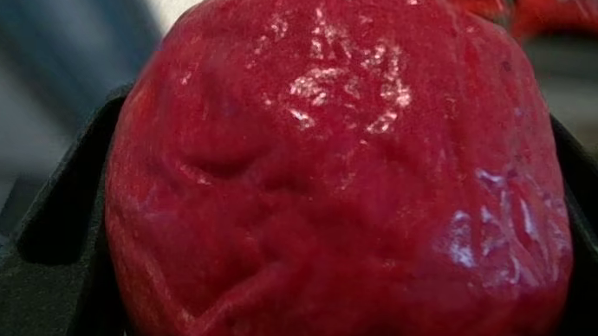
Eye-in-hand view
distance from camera to the spot at (55, 1)?
Answer:
~0.225 m
Using depth, how far is the spot at (74, 72) from the spot at (53, 27)?
Answer:
~0.026 m
the camera and the spot at (53, 27) less than 0.38 m apart?
Answer:
Yes
How far into the scene is the spot at (74, 72), counting from the camera?
Answer:
~0.246 m
How far off is the spot at (118, 36) from the spot at (55, 1)?
Answer:
~0.048 m
please estimate depth for the spot at (118, 36)
Answer:
~0.271 m
